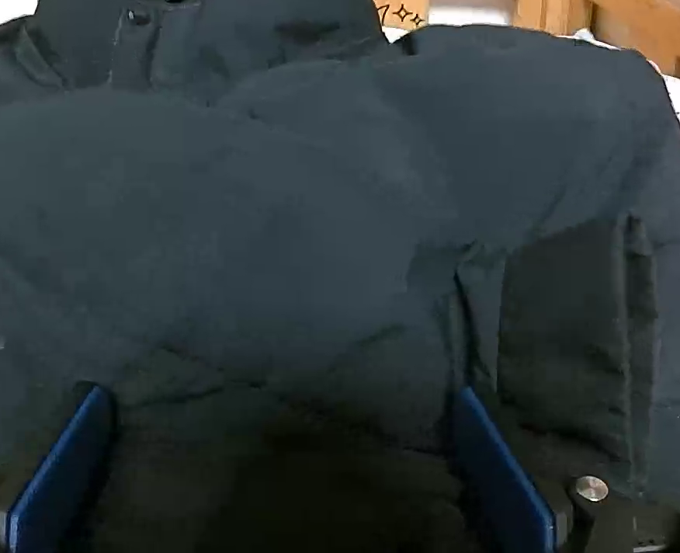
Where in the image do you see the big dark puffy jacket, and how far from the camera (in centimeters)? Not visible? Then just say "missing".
[243, 217], 12.4 centimeters
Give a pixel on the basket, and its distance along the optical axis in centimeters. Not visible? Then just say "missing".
missing
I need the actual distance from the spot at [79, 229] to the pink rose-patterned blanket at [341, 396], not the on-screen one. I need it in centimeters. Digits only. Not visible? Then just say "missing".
missing
